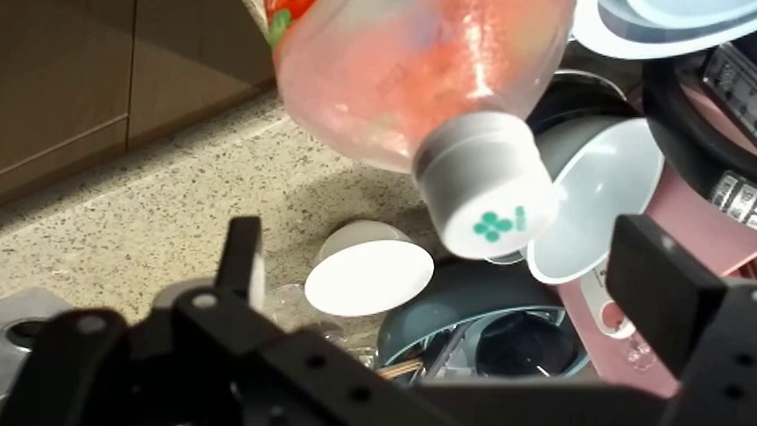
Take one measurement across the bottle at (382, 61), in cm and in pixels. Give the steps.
True size ≈ 8.5 cm
Edge pixels: (273, 61), (559, 61)
Size in the image = 559 - 273 = 286 px
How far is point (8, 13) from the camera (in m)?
0.91
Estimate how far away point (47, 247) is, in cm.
60.7
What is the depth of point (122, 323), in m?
0.11
